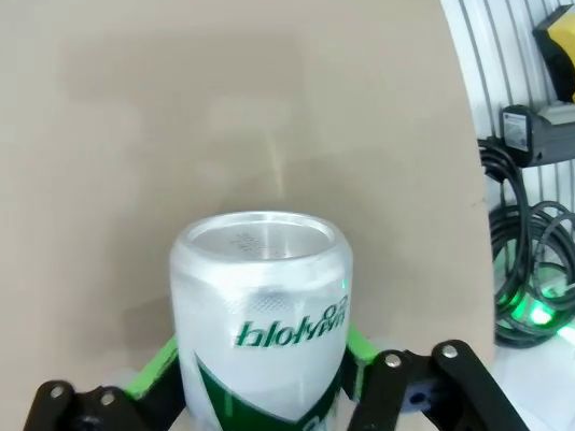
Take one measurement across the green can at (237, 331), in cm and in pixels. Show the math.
Physical size ≈ 4.6 cm
Edge pixels: (175, 336), (348, 324)
Size in the image = √((348 − 175)² + (336 − 324)²) = 173 px
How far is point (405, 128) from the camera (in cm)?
13.1
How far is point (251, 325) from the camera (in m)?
0.09
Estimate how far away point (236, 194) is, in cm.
13.0
